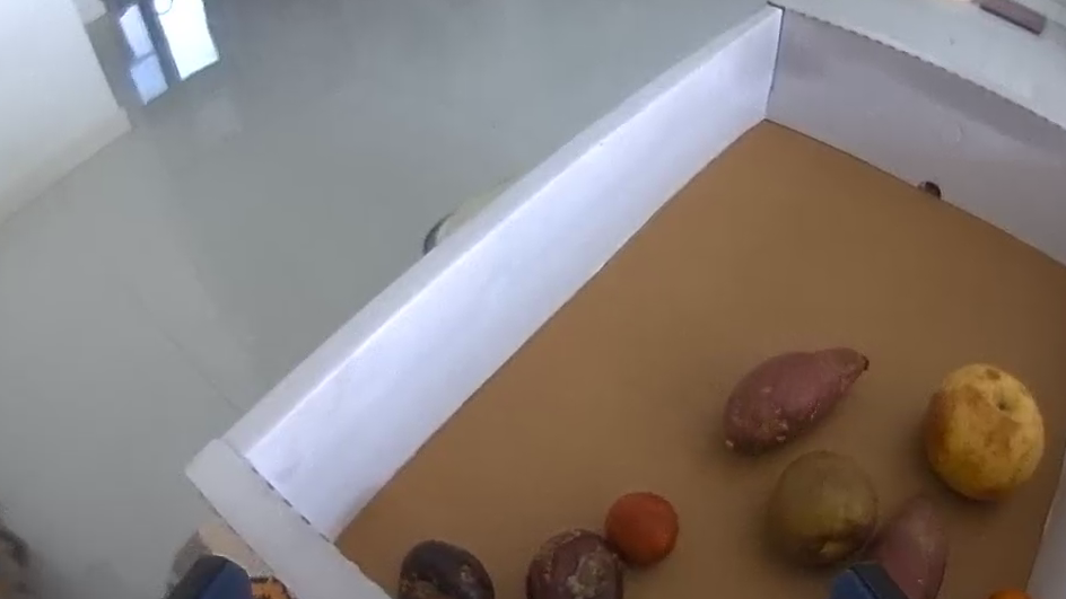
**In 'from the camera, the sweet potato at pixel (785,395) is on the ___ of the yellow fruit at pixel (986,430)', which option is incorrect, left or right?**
Right

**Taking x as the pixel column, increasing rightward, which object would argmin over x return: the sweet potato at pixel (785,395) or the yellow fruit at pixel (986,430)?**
The sweet potato

